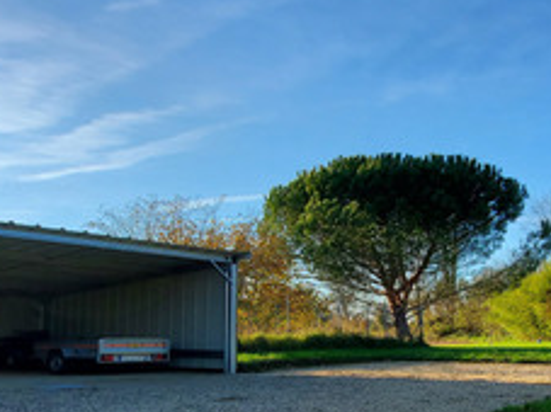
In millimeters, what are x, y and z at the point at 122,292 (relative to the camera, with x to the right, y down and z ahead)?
(-4110, 2523, 20456)

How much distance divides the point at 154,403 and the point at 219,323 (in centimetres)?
601

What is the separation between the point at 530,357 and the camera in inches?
724

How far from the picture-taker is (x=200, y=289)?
16.8m

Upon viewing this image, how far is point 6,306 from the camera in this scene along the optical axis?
2531cm

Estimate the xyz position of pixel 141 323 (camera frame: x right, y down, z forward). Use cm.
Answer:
(-341, 323, 1930)

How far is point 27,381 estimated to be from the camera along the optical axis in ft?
48.5

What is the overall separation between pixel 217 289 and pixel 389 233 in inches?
573

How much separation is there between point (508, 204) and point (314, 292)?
10.1 metres

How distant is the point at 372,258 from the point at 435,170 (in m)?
4.80

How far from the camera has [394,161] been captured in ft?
101

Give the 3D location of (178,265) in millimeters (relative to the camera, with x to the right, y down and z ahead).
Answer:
(-2201, 1522, 17491)

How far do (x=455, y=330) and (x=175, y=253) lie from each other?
1071 inches

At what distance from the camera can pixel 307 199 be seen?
103 ft

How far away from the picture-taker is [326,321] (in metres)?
31.5

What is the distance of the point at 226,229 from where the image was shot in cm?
2875

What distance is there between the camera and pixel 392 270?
29843 millimetres

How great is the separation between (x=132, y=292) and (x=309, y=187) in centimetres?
1328
